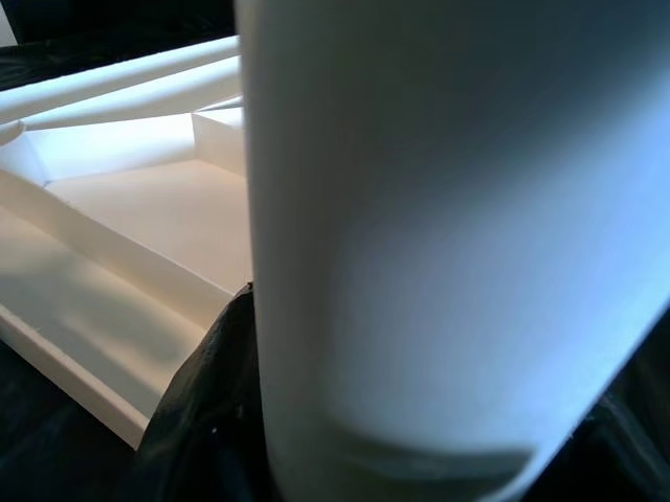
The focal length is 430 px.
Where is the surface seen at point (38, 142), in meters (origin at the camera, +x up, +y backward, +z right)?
(0.059, -0.236, -0.168)

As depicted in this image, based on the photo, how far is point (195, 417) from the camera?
58mm

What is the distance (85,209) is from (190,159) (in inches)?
2.83

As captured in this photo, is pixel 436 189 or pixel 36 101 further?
pixel 36 101

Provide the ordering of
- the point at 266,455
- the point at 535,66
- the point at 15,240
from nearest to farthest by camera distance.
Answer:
the point at 535,66 → the point at 266,455 → the point at 15,240

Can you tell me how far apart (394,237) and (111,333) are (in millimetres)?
156

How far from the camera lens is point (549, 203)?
0.045 meters

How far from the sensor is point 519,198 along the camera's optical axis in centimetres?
4.4

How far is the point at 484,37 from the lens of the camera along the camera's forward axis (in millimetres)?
37

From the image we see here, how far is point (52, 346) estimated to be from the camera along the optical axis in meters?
0.147

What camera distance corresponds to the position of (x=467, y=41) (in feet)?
0.123

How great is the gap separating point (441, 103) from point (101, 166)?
0.838 ft

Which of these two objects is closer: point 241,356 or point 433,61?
point 433,61

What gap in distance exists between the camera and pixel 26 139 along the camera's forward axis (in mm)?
233

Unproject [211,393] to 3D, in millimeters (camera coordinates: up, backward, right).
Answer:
(-21, -60, -18)

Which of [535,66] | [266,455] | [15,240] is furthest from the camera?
[15,240]

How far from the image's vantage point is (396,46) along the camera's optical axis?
0.129 feet

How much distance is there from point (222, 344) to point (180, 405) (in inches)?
0.42

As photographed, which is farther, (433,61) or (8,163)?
(8,163)

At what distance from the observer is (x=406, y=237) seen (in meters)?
0.046

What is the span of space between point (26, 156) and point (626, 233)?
279mm

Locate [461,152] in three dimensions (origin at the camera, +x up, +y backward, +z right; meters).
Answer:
(0.009, -0.042, 0.013)
